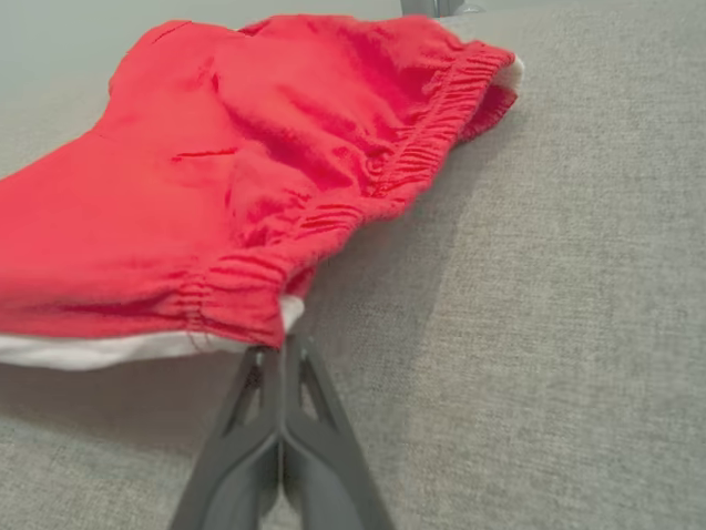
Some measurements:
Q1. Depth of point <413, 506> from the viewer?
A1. Approximately 14.4 cm

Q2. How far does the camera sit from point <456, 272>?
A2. Approximately 19.4 cm

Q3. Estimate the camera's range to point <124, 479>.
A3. Approximately 16.4 cm

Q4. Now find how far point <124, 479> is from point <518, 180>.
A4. Approximately 17.7 cm

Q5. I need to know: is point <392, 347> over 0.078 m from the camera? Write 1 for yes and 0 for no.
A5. 1

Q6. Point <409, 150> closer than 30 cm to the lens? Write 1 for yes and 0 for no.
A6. 1

